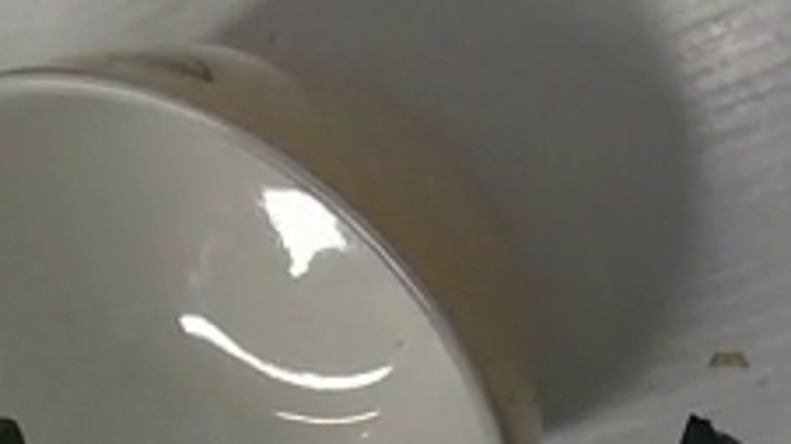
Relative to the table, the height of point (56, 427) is 0.030 m.
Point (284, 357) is 0.000 m above the table.
